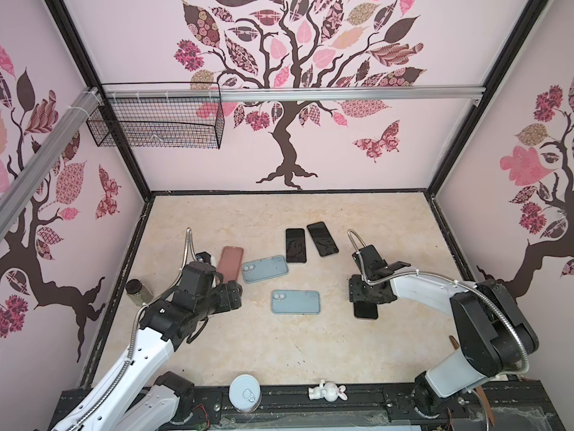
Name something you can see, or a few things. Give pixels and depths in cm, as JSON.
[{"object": "black phone upright", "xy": [295, 238], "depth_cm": 109.2}, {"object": "white round can", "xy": [245, 394], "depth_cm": 72.1}, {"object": "white rabbit figurine", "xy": [328, 391], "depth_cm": 74.6}, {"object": "black phone tilted middle", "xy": [321, 236], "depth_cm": 108.3}]
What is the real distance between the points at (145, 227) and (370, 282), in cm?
83.2
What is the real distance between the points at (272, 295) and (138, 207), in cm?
68.1
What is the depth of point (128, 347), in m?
0.49
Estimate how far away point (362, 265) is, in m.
0.76
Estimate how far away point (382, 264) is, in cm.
76.1
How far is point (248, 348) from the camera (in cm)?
85.0
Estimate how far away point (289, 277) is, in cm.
98.6
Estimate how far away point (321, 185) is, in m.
1.26
